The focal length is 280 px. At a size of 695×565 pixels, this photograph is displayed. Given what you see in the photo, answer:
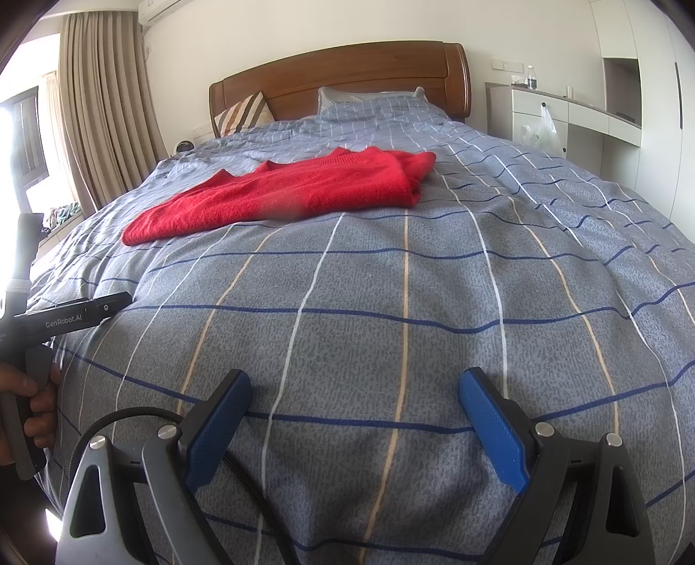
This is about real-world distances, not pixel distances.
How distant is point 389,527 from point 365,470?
0.075ft

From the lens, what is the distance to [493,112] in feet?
4.73

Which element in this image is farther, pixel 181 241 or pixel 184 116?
pixel 184 116

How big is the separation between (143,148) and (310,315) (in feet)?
8.82

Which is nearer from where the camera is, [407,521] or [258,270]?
[407,521]

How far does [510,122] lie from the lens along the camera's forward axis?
1227mm

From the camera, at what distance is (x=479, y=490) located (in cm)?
6.2

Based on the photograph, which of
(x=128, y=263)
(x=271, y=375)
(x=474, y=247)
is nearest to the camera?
(x=271, y=375)

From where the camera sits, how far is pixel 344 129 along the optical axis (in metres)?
1.05

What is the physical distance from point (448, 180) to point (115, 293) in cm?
35.6

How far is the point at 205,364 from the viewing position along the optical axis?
0.11 m

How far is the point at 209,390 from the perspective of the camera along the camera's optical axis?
0.328 feet

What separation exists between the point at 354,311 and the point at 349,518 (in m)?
0.09

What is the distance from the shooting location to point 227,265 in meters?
0.17

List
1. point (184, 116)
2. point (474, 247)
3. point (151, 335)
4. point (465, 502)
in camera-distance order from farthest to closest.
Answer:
point (184, 116) > point (474, 247) > point (151, 335) > point (465, 502)

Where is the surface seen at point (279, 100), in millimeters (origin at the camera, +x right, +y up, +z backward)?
(-466, 1250, -1578)

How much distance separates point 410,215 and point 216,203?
0.643 feet

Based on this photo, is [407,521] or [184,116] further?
[184,116]

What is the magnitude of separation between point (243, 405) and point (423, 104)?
1602mm

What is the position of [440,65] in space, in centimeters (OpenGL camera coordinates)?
(58.6, 140.7, -132.5)

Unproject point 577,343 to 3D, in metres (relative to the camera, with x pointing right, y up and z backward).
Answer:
(0.097, -0.024, -0.086)

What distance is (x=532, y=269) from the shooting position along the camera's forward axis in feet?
0.45

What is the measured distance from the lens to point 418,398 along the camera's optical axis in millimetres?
89
